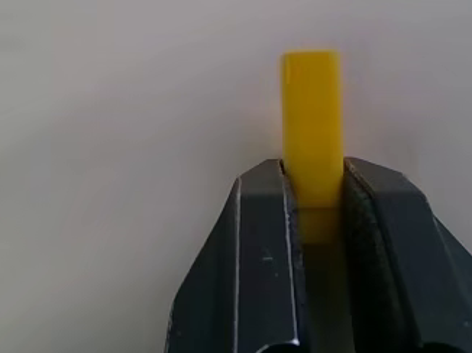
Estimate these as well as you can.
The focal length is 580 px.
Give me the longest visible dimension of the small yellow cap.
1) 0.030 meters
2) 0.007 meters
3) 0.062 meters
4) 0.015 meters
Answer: 1
